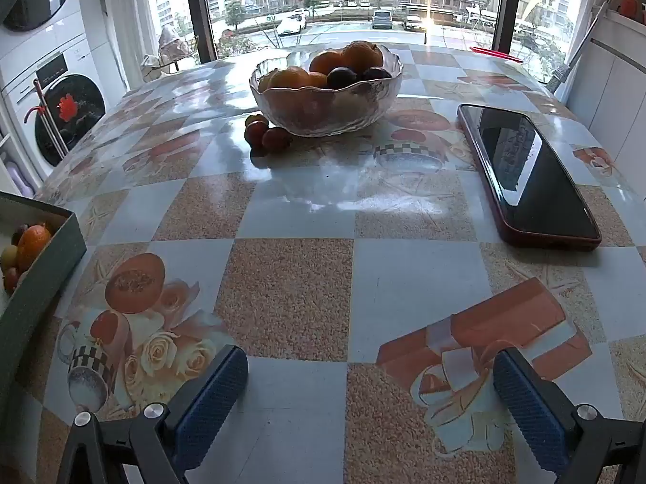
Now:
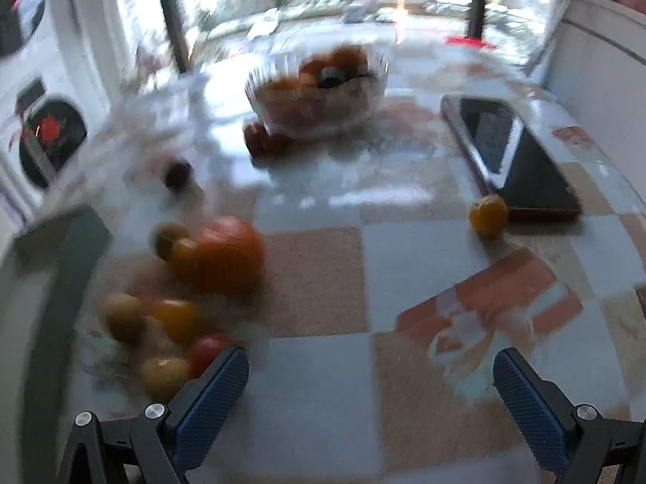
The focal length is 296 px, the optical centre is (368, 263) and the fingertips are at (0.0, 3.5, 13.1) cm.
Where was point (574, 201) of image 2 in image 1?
[592, 229]
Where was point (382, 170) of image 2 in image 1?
[386, 179]
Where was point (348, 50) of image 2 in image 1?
[361, 50]
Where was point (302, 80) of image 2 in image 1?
[311, 77]
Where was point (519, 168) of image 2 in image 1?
[535, 188]
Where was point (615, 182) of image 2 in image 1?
[636, 210]
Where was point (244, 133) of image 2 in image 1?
[246, 127]
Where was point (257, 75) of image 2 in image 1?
[265, 68]
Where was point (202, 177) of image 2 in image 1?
[202, 170]
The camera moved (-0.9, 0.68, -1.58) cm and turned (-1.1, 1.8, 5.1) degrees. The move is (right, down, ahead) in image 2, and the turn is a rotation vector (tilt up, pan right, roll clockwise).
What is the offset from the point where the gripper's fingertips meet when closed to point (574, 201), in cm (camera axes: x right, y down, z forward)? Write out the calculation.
In image 1: (592, 229)
Lens distortion: too large to triangulate
Depth ≈ 16.7 cm
Right of the camera ≈ 14.4 cm
Down from the camera ≈ -4.4 cm
Offset = (right, down, depth) − fingertips = (14.4, -4.4, 16.7) − (0.0, 3.5, 13.1) = (14.4, -7.9, 3.6) cm
Between the fingers? no
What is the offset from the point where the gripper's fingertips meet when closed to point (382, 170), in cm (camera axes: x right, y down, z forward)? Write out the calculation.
In image 1: (386, 179)
Lens distortion: small
Corrected for the turn = (386, 179) rotated by (1.1, -1.8, -5.1) degrees = (369, 172)
Disparity in x = 369 − 382 = -13 px
Pixels from centre = 369 − 368 = 1 px
Depth = (focal length × move right − pixels from centre × move ahead) / disparity = (296 × (-0.9) − 1 × (-1.58)) / (-13) = (-266.4 − (-1.58)) / (-13) = -264.82 / (-13) = 20.4 cm
Right of the camera ≈ 1.0 cm
Down from the camera ≈ -6.6 cm
Offset = (right, down, depth) − fingertips = (1.0, -6.6, 20.4) − (0.0, 3.5, 13.1) = (1.0, -10.1, 7.3) cm
Between the fingers? no
